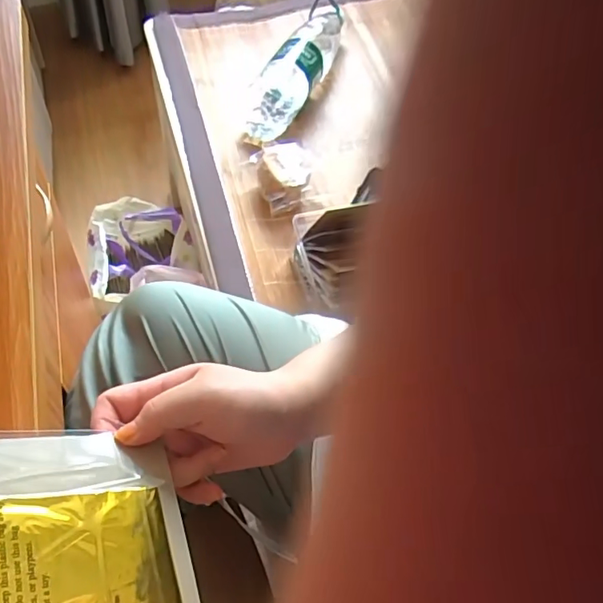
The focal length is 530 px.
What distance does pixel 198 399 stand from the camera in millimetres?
291

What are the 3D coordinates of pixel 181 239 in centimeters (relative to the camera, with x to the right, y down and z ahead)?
(-25.5, -11.8, 108.3)

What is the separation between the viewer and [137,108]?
1611 millimetres

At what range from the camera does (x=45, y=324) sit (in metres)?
0.483

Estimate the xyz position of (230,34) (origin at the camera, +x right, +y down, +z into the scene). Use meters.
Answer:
(-0.163, -0.514, 1.155)

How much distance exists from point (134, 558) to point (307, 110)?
2.972 ft

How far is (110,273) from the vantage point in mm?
979

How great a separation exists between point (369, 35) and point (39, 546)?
111.7 cm

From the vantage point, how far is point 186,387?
0.970 feet

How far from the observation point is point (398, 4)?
1.205 metres

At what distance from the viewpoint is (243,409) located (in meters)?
0.298

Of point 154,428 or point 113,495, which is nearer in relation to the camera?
point 113,495

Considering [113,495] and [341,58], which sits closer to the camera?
[113,495]

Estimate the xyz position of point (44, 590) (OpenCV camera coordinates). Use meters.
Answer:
(-0.119, 0.133, 0.207)

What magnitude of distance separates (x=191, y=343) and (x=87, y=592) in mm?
267

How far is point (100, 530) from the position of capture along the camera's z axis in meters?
0.239

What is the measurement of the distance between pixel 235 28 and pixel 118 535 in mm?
1127

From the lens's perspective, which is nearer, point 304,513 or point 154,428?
point 154,428

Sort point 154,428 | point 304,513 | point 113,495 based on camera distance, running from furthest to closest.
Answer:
point 304,513
point 154,428
point 113,495

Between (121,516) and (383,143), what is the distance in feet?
2.688

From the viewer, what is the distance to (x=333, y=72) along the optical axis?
41.95 inches

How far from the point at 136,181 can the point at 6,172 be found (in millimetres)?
1414

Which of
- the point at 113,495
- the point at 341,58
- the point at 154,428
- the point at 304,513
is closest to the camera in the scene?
the point at 113,495
